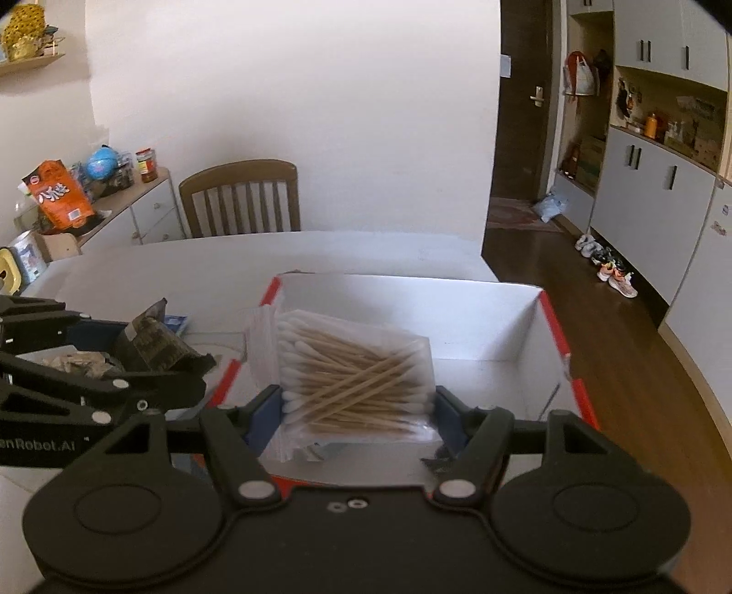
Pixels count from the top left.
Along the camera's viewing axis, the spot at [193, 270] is 20in out.
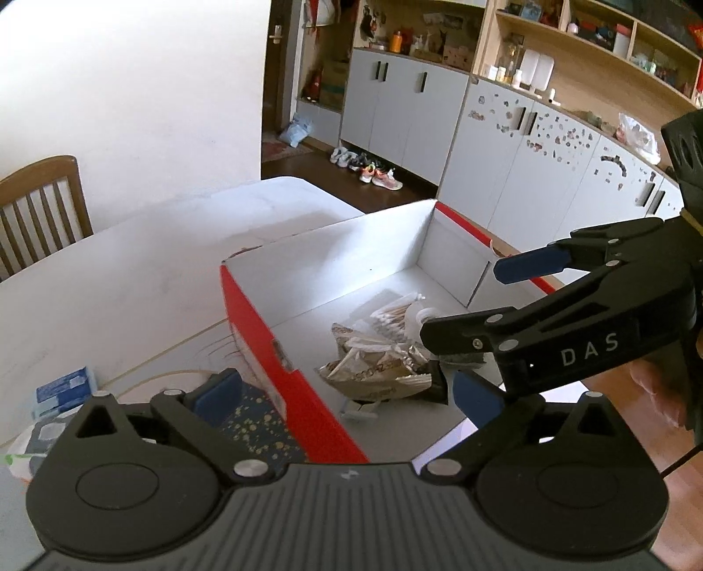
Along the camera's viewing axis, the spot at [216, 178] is 41in out.
